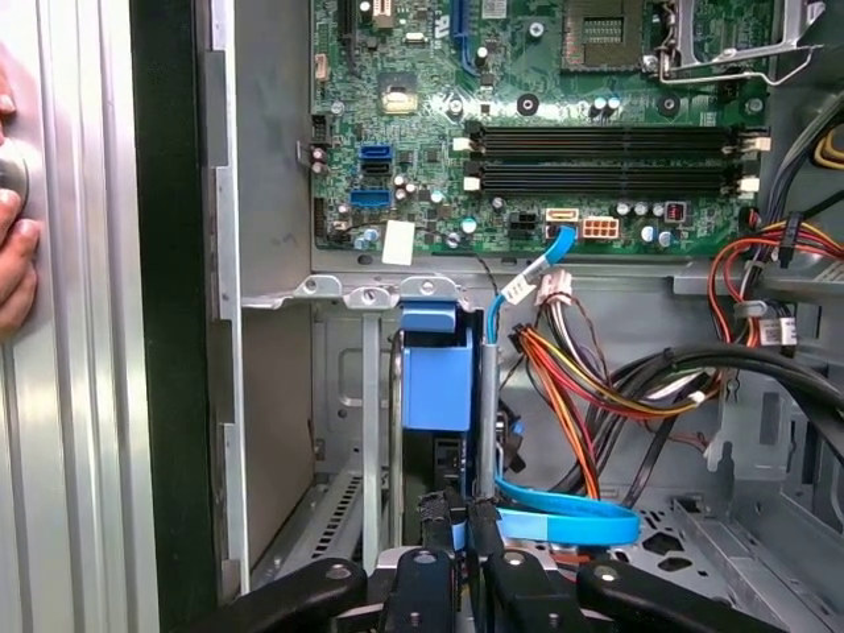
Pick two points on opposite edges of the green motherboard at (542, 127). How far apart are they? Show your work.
Actual span ≈ 24.0 cm
Endpoints: (314, 127), (761, 127)
Apparent span = 761 - 314 = 447 px
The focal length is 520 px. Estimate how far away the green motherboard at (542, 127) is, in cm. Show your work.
Distance = focal length · actual span / apparent span = 520 · 24.0 / 447 = 27.9 cm
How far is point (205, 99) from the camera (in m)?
0.149
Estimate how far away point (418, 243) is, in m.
0.301
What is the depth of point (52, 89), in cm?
32.9
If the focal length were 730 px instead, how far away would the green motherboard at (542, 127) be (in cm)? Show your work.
Distance = focal length · actual span / apparent span = 730 · 24.0 / 447 = 39.2 cm
